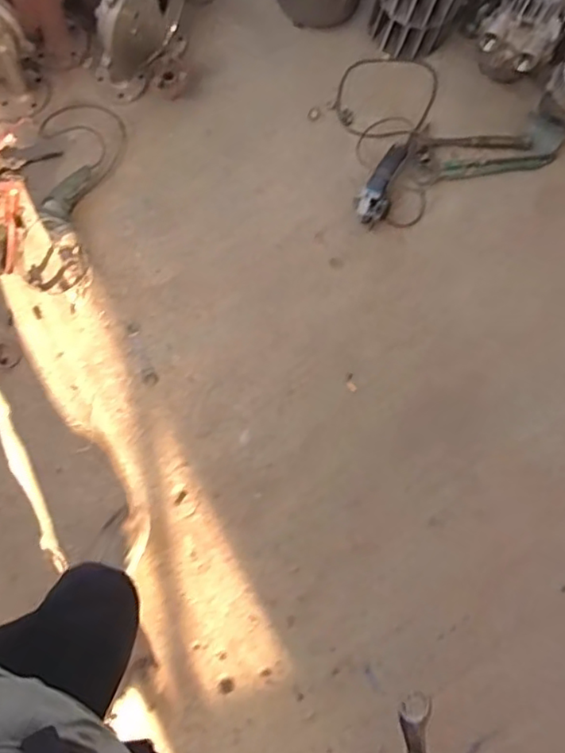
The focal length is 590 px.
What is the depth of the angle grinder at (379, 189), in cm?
163.0
